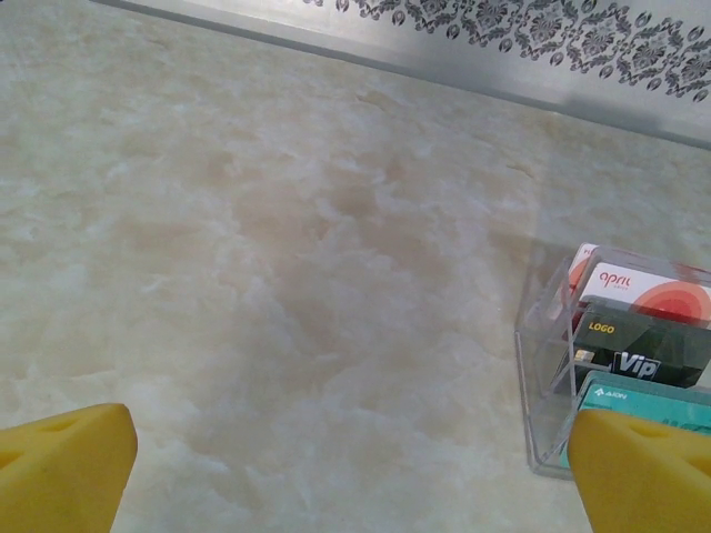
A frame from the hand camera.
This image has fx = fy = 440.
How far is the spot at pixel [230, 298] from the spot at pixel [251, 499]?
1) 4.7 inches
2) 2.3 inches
1)

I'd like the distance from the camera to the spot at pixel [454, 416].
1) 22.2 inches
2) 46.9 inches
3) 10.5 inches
3)

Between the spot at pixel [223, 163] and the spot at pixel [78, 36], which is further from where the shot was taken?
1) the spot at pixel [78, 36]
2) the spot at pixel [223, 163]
1)

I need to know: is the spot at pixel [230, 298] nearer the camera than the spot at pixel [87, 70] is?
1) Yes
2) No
1)

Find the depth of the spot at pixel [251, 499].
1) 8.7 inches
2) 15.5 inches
1)

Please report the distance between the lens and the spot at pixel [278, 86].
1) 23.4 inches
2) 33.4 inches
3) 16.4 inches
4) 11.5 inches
3)

